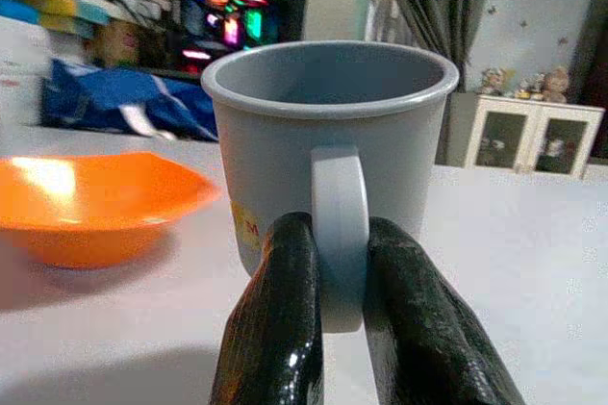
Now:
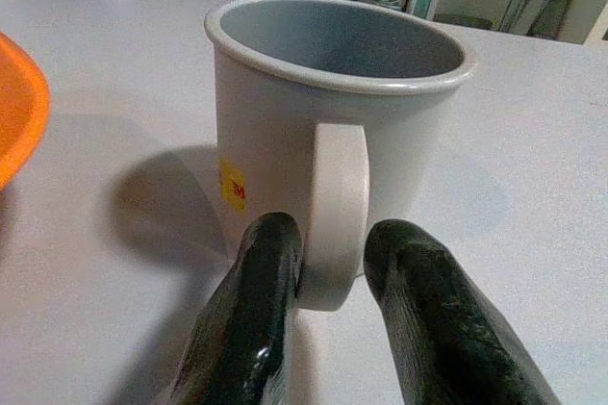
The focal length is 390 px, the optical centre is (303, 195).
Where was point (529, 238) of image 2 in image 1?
hidden
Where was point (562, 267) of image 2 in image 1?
hidden
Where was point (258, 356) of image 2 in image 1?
on the gripper
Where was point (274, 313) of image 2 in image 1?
on the gripper
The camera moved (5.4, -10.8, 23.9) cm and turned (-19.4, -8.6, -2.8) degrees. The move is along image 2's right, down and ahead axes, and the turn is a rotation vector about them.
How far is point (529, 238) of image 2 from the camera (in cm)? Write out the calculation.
Same point in image 1: hidden, so can't triangulate
Depth ≈ 18.5 cm
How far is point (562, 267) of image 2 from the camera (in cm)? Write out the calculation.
Same point in image 1: hidden, so can't triangulate
Depth ≈ 17.2 cm
